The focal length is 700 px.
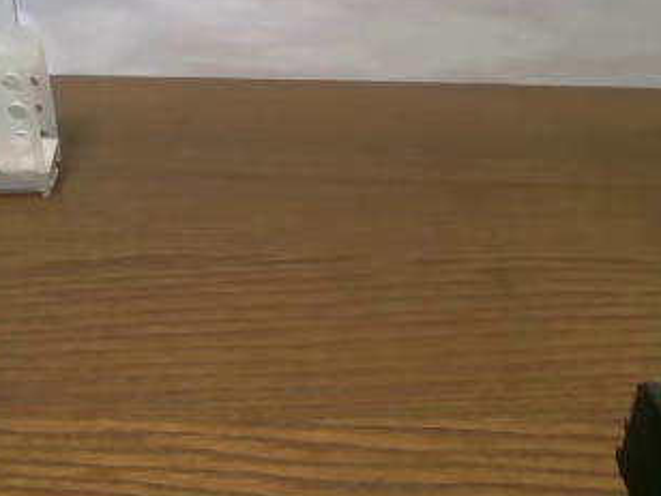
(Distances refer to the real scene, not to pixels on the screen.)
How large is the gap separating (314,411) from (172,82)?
37.7 centimetres

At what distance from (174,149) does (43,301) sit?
0.583 ft

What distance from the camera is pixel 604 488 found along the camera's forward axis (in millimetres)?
298

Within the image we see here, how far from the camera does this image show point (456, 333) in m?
0.366

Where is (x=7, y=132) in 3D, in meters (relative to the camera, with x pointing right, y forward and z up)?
(-0.201, 0.420, 0.072)

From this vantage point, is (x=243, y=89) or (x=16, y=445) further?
(x=243, y=89)

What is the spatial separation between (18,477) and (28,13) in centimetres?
42.9

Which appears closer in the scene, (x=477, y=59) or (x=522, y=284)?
(x=522, y=284)

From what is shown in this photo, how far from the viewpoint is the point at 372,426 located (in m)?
0.315

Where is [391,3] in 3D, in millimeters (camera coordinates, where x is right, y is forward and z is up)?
(51, 589, 208)

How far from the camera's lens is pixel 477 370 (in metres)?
0.346

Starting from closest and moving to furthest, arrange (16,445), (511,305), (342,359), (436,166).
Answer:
(16,445)
(342,359)
(511,305)
(436,166)

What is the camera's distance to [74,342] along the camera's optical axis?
34.1cm

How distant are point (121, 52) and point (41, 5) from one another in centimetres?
7.5

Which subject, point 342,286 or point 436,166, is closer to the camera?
point 342,286

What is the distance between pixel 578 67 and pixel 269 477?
499 millimetres

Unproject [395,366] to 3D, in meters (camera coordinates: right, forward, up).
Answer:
(0.031, 0.345, -0.056)

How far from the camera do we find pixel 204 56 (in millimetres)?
602

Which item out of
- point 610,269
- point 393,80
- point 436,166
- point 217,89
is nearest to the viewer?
point 610,269

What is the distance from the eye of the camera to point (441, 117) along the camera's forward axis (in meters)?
0.574

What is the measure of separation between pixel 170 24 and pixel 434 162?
0.845ft

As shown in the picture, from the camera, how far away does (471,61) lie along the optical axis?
2.052 feet

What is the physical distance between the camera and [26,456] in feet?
0.939
